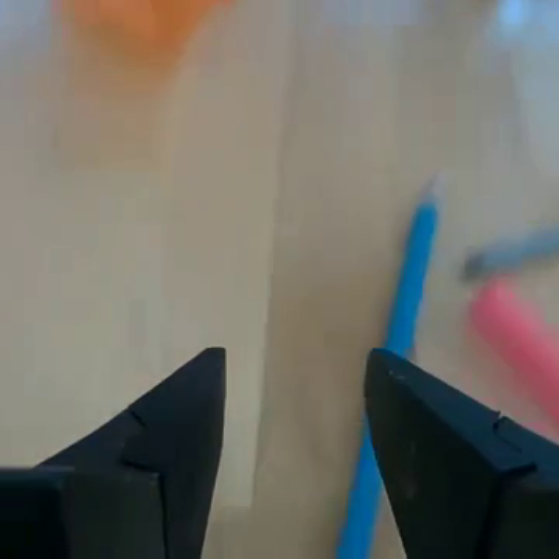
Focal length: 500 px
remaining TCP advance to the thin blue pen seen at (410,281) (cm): 5.8
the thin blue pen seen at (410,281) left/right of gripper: right
